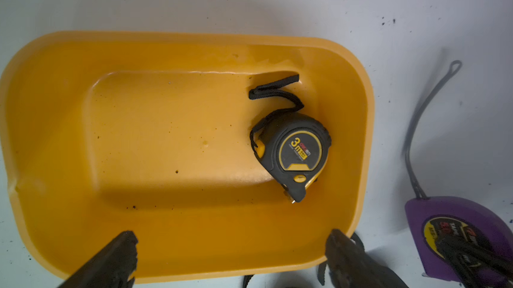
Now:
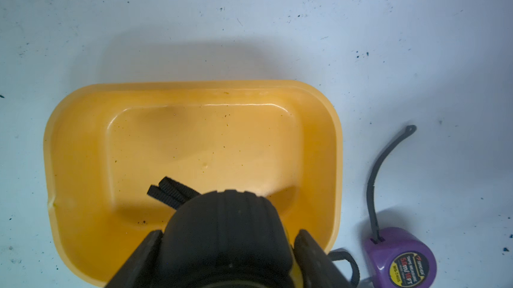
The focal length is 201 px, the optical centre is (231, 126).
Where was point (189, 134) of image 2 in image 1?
[186, 107]
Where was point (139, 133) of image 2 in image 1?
[126, 104]
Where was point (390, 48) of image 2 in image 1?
[419, 16]
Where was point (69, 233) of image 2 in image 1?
[39, 222]
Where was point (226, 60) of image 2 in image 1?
[233, 18]
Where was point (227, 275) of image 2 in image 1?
moved
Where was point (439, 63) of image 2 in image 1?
[468, 36]
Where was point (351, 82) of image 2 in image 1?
[373, 54]
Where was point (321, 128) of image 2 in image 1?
[345, 102]
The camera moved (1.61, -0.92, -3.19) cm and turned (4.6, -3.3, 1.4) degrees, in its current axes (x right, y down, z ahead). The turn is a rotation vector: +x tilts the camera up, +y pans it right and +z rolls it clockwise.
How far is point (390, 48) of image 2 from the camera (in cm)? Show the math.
Same point in image 1: (419, 16)
Lens distortion: small, but non-square pixels can throw off triangulation
Depth by eye ≈ 23.2 cm
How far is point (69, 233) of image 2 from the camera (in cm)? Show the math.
Same point in image 1: (39, 222)
Lens distortion: small, but non-square pixels can throw off triangulation
Depth by eye ≈ 17.4 cm
